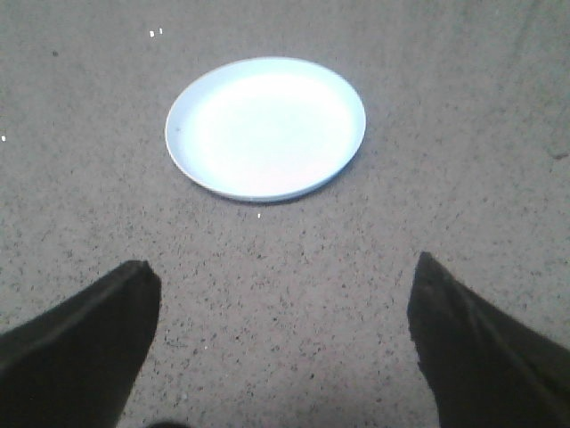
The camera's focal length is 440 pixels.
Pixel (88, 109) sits 0.450 meters from the camera.
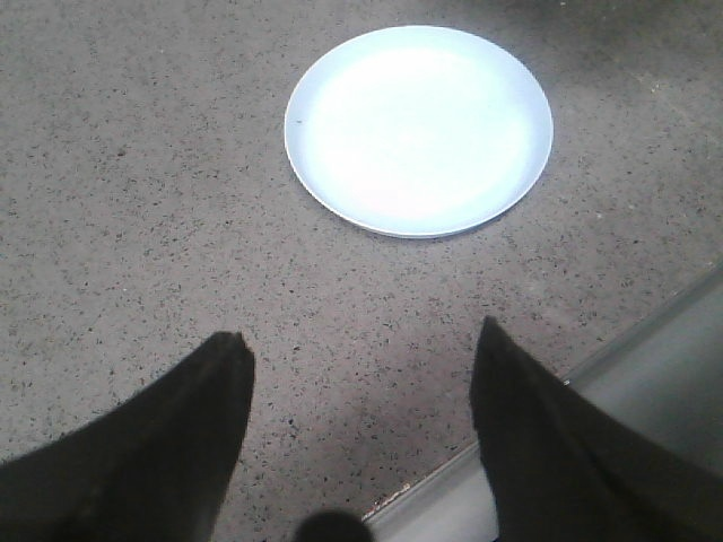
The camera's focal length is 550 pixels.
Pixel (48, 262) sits 0.363 meters from the camera.
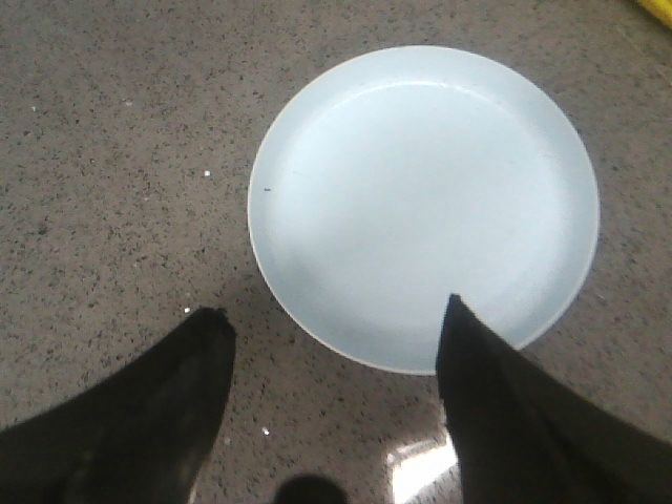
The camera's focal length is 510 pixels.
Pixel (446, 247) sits 0.280 meters from the camera.
